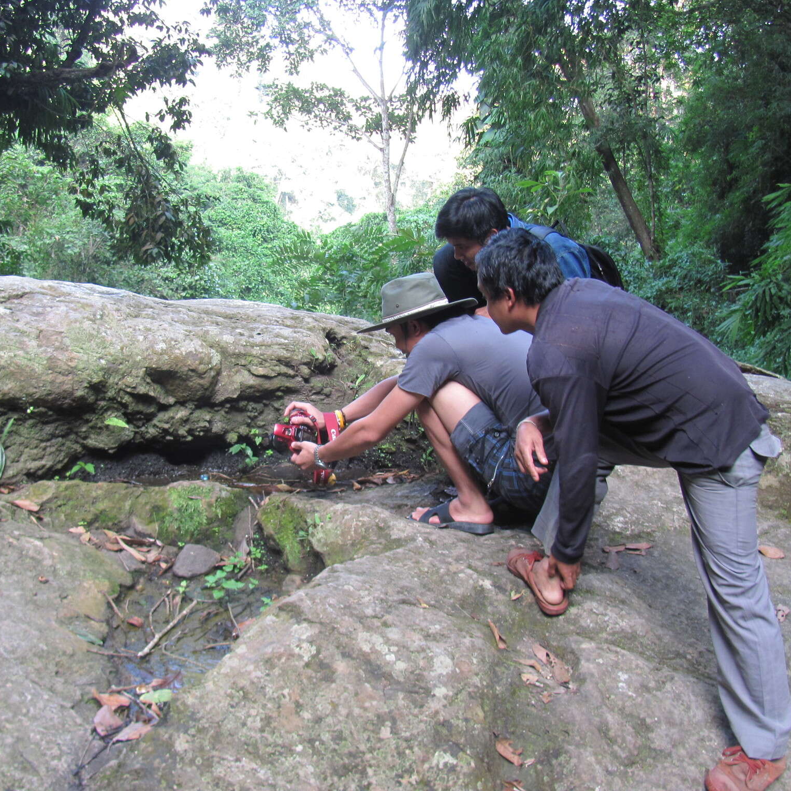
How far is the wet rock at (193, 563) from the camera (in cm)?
301.4
